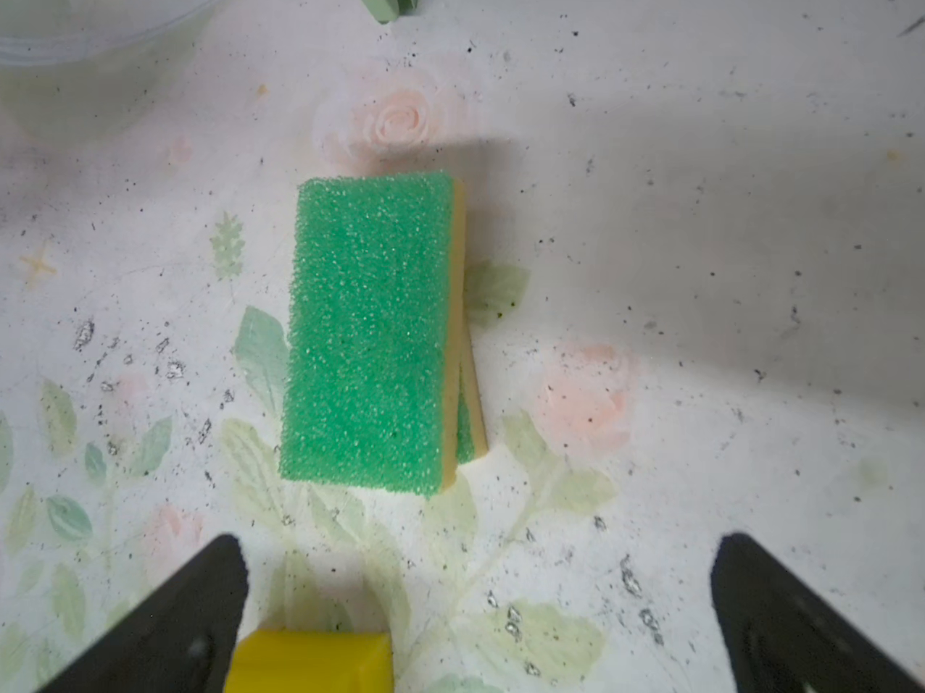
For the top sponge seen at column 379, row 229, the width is 0.071 metres.
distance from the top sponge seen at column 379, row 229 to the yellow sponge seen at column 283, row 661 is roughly 0.173 metres
